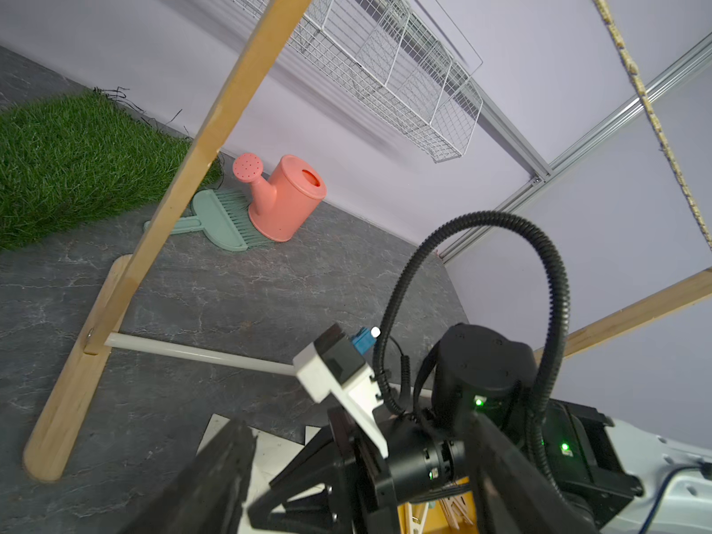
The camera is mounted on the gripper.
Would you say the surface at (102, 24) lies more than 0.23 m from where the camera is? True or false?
true
